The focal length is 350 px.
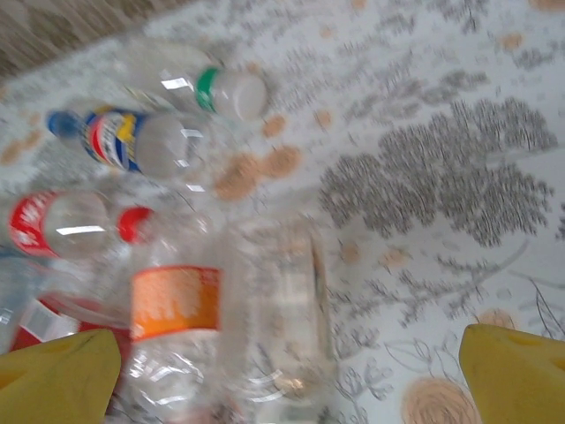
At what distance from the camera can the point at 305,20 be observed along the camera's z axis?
0.341 metres

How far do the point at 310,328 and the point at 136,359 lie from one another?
10.8 centimetres

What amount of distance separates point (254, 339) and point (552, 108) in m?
0.249

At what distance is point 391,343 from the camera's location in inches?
8.06

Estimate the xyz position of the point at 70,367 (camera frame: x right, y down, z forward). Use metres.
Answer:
(-0.047, 0.034, 0.074)

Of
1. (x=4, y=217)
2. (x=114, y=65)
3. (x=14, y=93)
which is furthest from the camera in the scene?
(x=14, y=93)

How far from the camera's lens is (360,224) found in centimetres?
24.0

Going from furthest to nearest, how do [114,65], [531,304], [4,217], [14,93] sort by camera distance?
1. [14,93]
2. [114,65]
3. [4,217]
4. [531,304]

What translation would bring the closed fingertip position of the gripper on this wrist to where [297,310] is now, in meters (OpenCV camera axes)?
(0.007, 0.031, 0.140)

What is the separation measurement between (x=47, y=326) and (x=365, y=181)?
23.7 cm

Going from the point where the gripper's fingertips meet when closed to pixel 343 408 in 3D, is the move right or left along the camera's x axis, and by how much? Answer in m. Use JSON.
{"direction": "right", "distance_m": 0.033}

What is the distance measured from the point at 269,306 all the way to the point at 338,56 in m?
0.223

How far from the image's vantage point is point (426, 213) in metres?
0.226

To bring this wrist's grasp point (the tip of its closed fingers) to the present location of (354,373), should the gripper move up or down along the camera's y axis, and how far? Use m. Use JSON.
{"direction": "down", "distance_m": 0.061}

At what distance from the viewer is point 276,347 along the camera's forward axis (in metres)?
0.229

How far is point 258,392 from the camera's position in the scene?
0.222 meters

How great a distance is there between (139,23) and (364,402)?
515mm

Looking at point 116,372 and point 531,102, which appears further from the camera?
point 531,102

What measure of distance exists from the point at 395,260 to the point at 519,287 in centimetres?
6.9

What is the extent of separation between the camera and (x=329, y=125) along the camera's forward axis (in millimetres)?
281

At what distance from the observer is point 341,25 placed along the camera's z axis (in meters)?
0.320

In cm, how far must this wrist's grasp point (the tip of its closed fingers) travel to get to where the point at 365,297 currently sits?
13.8

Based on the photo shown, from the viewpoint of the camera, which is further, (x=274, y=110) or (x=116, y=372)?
(x=274, y=110)

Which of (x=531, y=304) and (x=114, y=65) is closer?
(x=531, y=304)

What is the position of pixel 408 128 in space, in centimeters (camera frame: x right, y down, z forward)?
(9.1, -6.2, 25.4)

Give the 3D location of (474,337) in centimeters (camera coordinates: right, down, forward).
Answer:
(4.9, 3.2, 8.8)

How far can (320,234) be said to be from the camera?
0.248 m
